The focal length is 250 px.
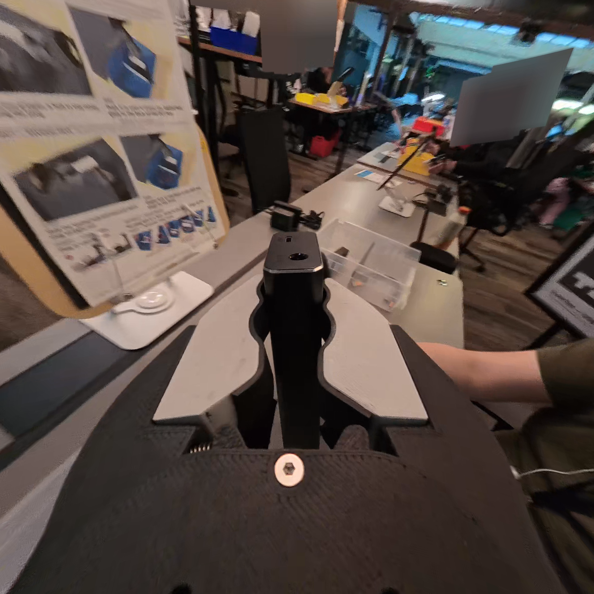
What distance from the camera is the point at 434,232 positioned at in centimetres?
122.1

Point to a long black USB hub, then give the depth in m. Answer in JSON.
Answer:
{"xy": [293, 308], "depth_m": 0.105}

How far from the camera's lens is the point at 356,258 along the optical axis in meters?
0.83

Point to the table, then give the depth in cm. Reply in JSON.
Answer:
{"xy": [430, 308], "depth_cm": 71.3}

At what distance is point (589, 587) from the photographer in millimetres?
295

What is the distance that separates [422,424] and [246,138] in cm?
115.1

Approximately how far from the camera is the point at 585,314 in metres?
0.70

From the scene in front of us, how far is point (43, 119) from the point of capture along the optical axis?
0.887 feet

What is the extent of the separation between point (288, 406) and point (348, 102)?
5859 mm

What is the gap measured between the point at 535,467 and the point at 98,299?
0.73 meters

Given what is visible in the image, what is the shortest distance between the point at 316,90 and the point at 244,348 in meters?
5.86

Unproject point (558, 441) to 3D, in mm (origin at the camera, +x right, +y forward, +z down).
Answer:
(432, 412, 239)

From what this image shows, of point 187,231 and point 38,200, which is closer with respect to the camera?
point 38,200

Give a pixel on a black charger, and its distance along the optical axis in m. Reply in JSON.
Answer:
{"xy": [283, 218], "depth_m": 0.858}

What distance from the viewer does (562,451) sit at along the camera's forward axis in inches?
15.77

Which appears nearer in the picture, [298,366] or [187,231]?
[298,366]

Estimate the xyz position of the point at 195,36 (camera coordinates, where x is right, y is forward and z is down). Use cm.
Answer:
(-60.1, 147.3, -154.3)

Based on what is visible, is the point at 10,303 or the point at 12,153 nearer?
the point at 12,153

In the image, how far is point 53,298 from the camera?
1.007ft

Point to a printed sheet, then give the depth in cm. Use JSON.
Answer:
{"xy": [106, 154], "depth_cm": 32.8}

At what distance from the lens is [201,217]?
0.48 metres
